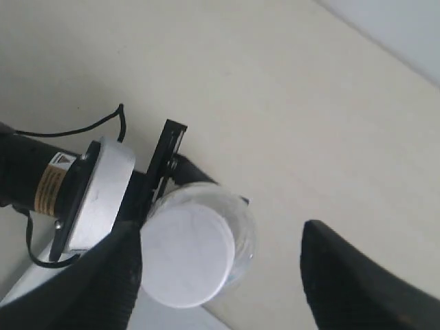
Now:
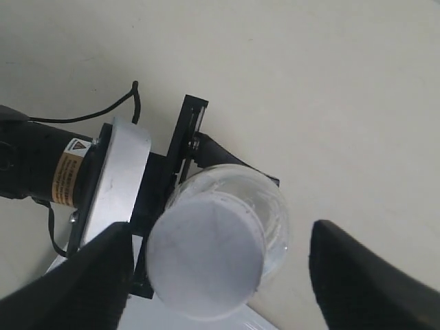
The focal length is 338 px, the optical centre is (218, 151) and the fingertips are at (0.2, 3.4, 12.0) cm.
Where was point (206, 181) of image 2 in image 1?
[184, 197]
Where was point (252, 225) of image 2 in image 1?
[225, 233]
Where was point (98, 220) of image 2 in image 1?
[83, 228]
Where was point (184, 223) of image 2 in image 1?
[168, 226]
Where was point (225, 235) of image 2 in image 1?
[203, 239]
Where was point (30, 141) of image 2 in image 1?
[17, 153]
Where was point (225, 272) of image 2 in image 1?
[201, 269]
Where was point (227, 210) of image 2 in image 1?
[205, 218]
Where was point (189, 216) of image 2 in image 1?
[173, 221]
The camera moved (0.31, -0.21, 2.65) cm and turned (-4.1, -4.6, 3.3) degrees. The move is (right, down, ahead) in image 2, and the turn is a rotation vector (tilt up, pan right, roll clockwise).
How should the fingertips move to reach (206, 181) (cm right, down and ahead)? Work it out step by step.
Same point in image 1: (184, 197)
Lens distortion: small
With the camera's turn undone = (184, 197) rotated by (4.1, 4.6, -3.3) degrees = (213, 173)
Parallax in y = 173 - 181 = -8 px, too small to triangulate
Depth by eye ≈ 16.7 cm
Right of the camera = (x - centre x) * depth / focal length = (206 - 218) * 16.7 / 338 = -0.6 cm
Down from the camera = (y - centre y) * depth / focal length = (181 - 151) * 16.7 / 338 = 1.5 cm
From the fingertips = (right, down, depth) - fingertips = (-0.6, 1.5, 16.7) - (0.2, 3.4, 12.0) = (-0.8, -1.9, 4.7) cm
Between the fingers? no
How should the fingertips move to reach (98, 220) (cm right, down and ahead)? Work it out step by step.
Same point in image 1: (83, 228)
Lens distortion: small
With the camera's turn undone = (83, 228) rotated by (4.1, 4.6, -3.3) degrees = (119, 208)
Parallax in x = 119 - 98 = 21 px
Pixels from centre = 119 - 218 = -99 px
Depth = (focal length * move right - pixels from centre * move ahead) / parallax = (338 * 0.31 - (-99) * 2.65) / 21 = (104.78 - (-262.35)) / 21 = 367.13 / 21 = 17.5 cm
Right of the camera = (x - centre x) * depth / focal length = (98 - 218) * 17.5 / 338 = -6.2 cm
Down from the camera = (y - centre y) * depth / focal length = (220 - 151) * 17.5 / 338 = 3.6 cm
From the fingertips = (right, down, depth) - fingertips = (-6.2, 3.6, 17.5) - (0.2, 3.4, 12.0) = (-6.4, 0.2, 5.5) cm
Between the fingers? no
